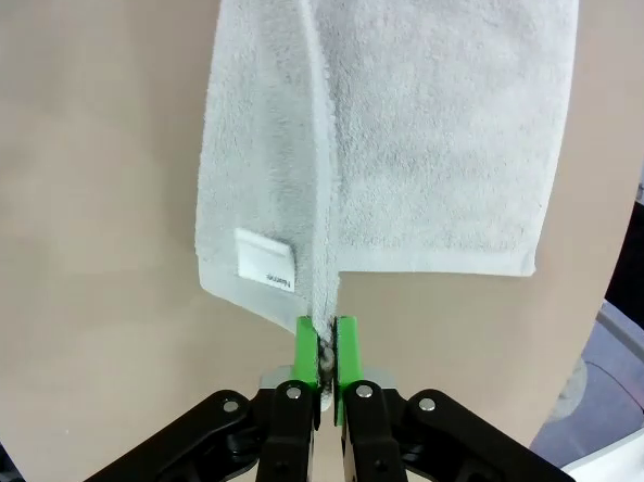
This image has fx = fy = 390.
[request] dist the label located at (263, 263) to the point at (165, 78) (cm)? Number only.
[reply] 11.3
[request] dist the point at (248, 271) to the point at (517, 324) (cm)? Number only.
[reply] 22.6
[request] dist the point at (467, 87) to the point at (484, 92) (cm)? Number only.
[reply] 1.3
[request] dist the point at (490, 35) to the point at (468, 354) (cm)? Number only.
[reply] 23.8
